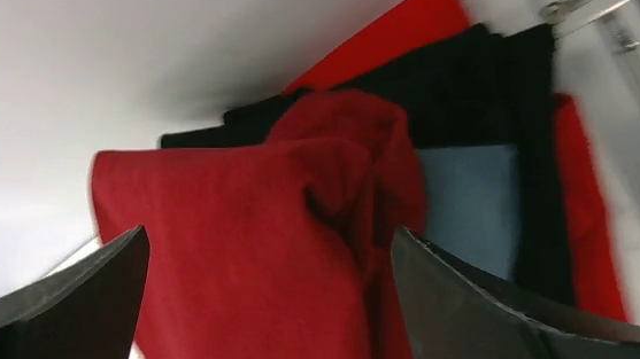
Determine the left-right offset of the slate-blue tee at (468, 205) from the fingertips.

8.0 centimetres to the right

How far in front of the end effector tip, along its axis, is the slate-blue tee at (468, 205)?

2.7 centimetres

